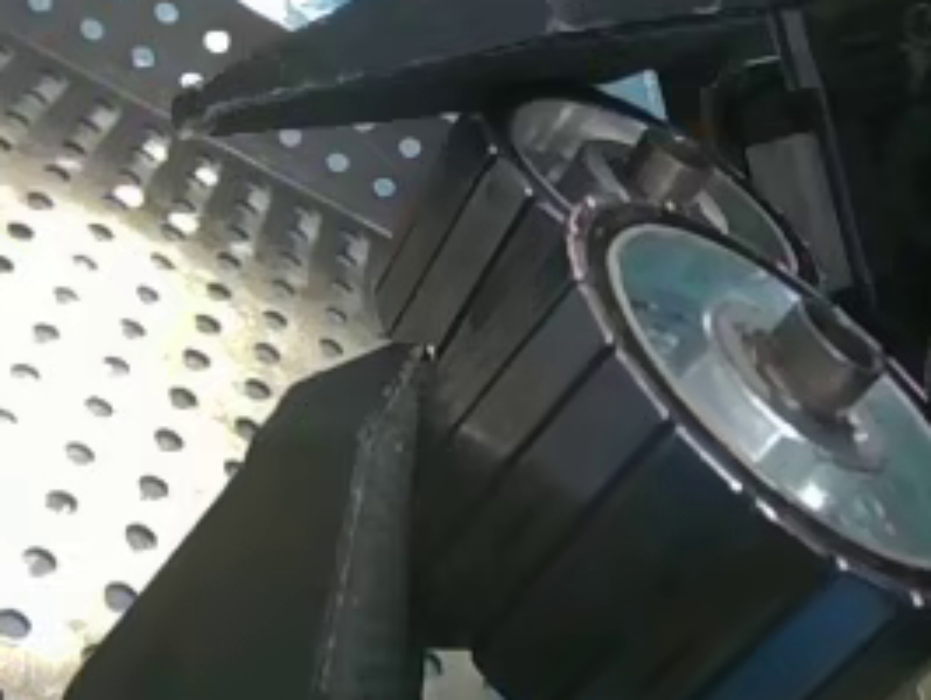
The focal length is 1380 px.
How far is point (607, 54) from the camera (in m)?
0.126
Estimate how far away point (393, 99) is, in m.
0.118
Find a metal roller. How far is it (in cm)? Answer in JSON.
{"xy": [698, 544], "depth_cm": 8.3}
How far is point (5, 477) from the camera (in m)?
0.232
